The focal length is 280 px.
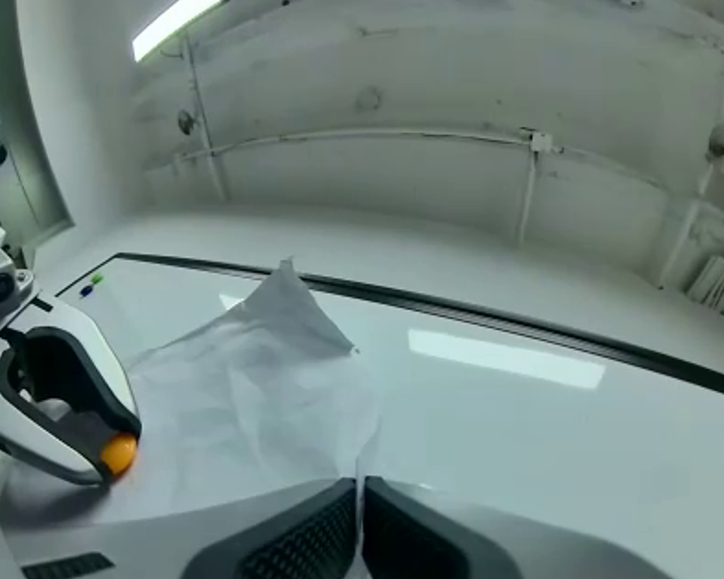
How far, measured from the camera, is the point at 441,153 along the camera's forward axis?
1.37m

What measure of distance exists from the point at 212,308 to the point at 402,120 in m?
1.71

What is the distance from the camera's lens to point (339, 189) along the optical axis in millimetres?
1764

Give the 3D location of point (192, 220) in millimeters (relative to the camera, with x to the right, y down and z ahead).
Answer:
(-1347, -595, 2074)

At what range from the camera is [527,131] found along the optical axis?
1033 millimetres

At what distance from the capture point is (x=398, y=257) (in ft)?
4.10

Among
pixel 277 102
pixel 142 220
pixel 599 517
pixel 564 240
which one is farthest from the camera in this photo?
pixel 142 220

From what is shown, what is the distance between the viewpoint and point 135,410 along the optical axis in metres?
0.13

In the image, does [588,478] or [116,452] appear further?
[116,452]

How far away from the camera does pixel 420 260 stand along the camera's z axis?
1.21 meters

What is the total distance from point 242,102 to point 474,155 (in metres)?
1.78

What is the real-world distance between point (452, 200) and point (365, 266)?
0.65 m

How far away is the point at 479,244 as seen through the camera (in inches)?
51.55

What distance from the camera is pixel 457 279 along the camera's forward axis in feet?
3.53

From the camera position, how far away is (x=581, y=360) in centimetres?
15.0

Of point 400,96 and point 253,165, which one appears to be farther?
point 253,165

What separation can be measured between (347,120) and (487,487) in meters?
2.01

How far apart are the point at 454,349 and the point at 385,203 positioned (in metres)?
1.59

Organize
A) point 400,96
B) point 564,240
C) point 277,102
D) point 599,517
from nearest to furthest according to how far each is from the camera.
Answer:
point 599,517 < point 564,240 < point 400,96 < point 277,102

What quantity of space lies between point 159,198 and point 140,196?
0.36 m

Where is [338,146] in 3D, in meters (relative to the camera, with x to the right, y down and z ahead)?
(-0.141, -0.852, 1.619)

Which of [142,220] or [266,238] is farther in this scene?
[142,220]

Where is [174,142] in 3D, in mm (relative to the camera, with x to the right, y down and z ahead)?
(-1772, -1475, 2332)
